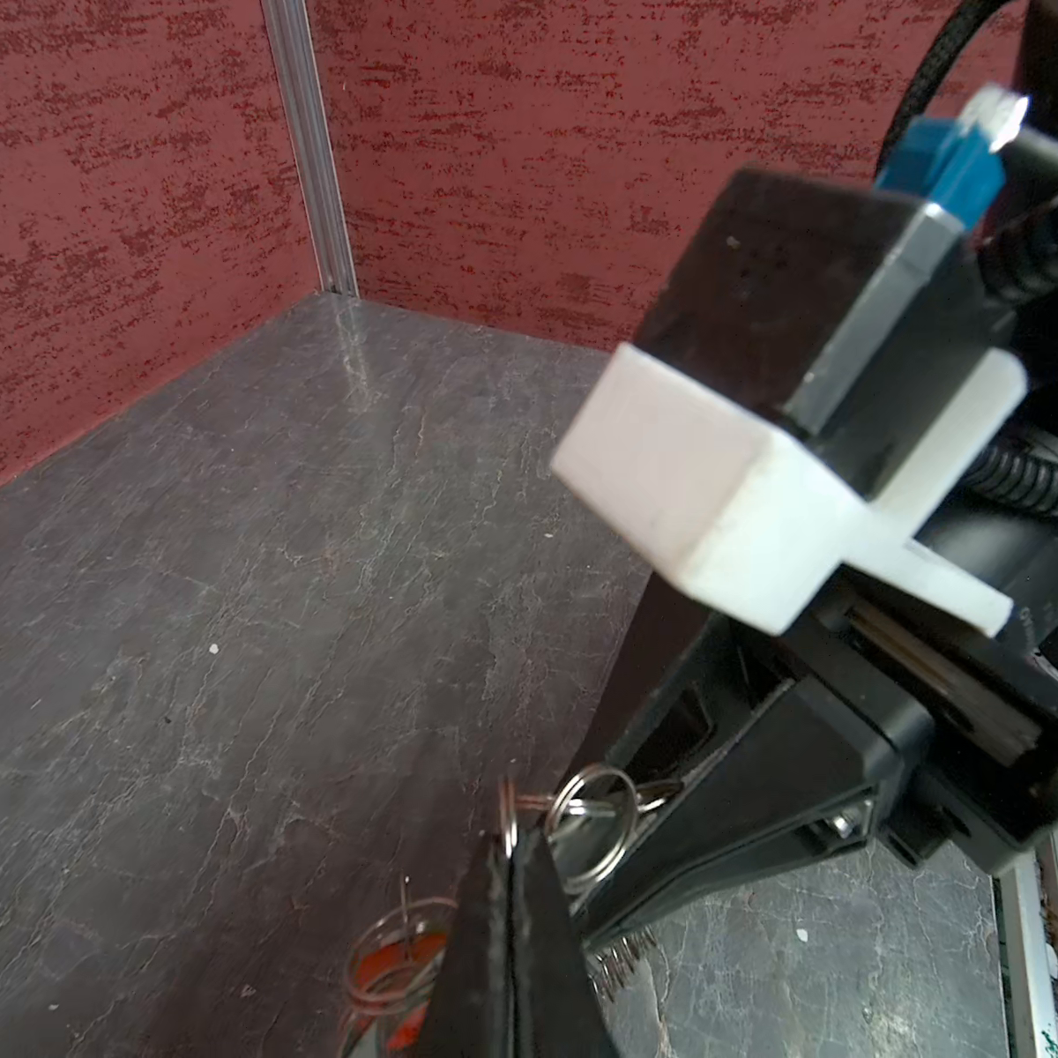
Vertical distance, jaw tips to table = 20.0 centimetres
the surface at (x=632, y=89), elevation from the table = 20.8 centimetres
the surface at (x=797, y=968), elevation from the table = 0.0 centimetres
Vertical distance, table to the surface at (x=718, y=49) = 23.7 centimetres
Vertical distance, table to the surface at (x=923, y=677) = 20.1 centimetres
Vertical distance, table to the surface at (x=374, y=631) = 0.0 centimetres
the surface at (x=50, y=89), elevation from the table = 22.9 centimetres
